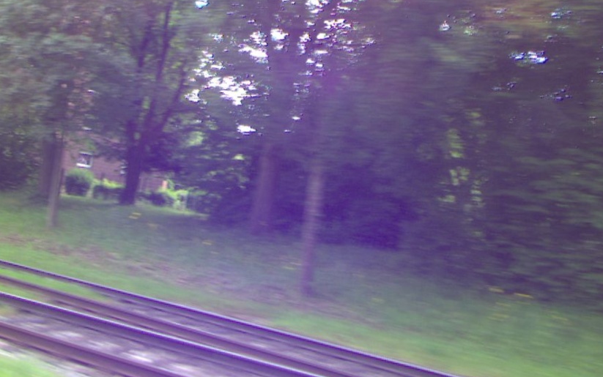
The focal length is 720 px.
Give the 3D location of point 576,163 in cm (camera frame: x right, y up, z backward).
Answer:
(564, 50, -1542)

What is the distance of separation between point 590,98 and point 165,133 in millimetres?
25538

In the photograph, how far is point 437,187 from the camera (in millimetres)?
17552

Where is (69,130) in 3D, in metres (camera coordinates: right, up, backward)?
(-5.95, 1.41, -18.05)

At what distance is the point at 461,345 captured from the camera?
11978 millimetres

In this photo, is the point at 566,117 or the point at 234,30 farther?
the point at 566,117

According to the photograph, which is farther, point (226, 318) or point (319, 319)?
point (319, 319)

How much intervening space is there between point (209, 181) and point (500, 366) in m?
15.7

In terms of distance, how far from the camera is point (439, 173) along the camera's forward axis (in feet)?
59.7

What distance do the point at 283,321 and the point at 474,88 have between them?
21.1 feet

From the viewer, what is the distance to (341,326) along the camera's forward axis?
12053 mm

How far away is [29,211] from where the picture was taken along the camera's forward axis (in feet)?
69.7

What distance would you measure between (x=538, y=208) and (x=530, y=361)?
4.12 m

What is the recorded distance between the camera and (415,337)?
482 inches

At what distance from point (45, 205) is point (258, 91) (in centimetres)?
1298

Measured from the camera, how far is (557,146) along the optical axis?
16296mm

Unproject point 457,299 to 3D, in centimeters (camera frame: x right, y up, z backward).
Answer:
(329, -227, -1570)

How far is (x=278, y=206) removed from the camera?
23112 mm

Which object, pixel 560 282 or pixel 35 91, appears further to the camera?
pixel 35 91

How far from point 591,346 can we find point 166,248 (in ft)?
32.6

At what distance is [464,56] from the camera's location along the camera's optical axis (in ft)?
42.9

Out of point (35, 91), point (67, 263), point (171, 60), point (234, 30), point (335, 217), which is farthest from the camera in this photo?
point (171, 60)

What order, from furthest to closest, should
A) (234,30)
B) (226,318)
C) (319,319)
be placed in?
1. (234,30)
2. (319,319)
3. (226,318)
